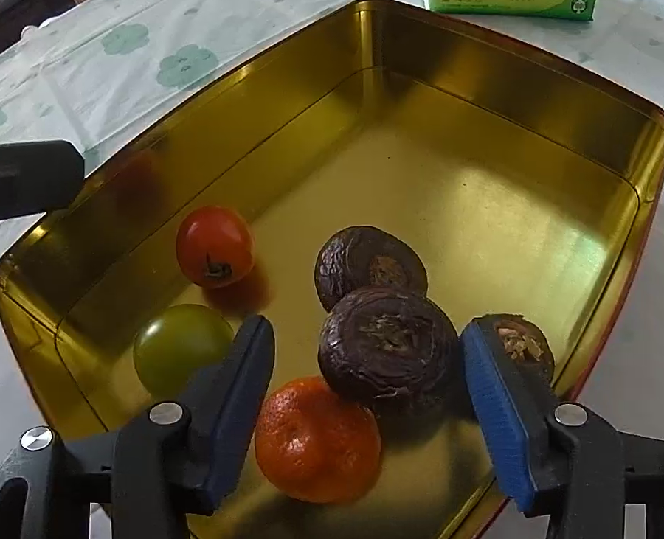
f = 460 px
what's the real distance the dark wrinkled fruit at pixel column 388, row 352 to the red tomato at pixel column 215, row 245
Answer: ~8.1 centimetres
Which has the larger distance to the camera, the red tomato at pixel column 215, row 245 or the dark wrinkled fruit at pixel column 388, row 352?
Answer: the red tomato
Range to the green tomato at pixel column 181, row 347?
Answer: ~13.8 centimetres
